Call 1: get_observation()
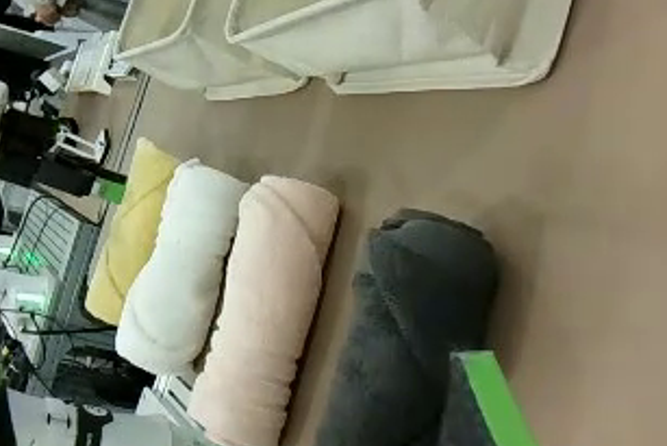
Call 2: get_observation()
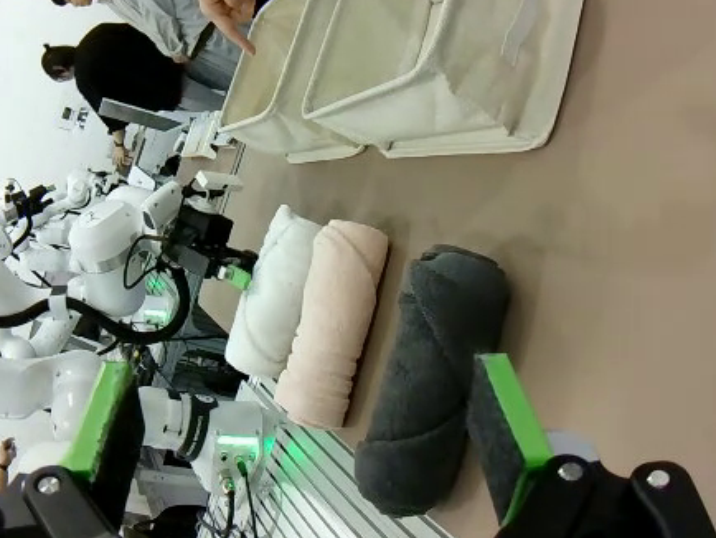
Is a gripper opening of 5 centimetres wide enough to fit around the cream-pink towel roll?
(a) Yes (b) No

(b)

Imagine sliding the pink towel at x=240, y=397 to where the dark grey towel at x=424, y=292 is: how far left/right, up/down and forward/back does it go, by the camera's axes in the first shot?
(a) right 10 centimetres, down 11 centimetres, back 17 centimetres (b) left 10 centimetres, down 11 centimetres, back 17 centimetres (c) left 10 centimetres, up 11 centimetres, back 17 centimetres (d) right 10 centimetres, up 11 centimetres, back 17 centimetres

(d)

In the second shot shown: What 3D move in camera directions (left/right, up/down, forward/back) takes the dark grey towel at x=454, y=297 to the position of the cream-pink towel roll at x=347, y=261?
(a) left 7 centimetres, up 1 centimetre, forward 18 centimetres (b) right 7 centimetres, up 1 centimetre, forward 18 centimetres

(a)

